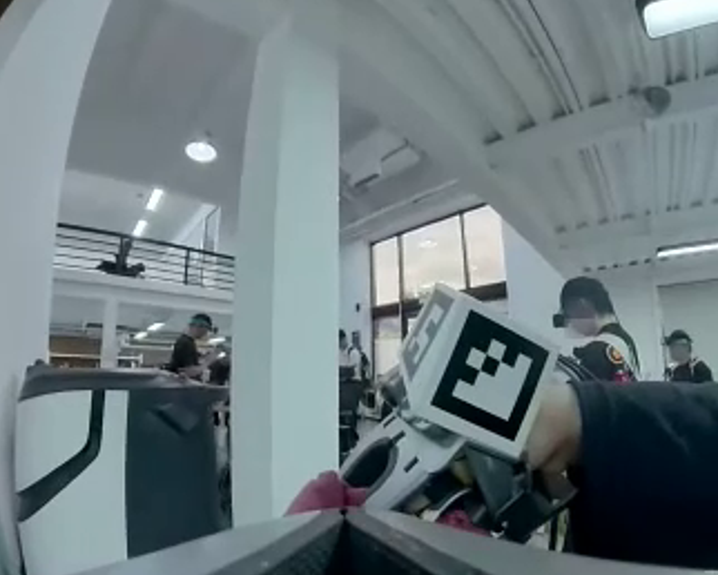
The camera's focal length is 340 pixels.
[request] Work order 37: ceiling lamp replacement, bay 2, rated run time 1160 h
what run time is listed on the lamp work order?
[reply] 1160 h
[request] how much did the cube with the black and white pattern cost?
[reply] Can't tell from a photo.
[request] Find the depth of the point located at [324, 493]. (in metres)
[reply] Around 0.184 meters.
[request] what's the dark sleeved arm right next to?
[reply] The white cube with the black pattern.
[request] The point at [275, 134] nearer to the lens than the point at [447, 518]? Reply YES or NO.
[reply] NO
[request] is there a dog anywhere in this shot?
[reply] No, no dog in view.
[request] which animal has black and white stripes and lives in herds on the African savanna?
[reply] That's the zebra.
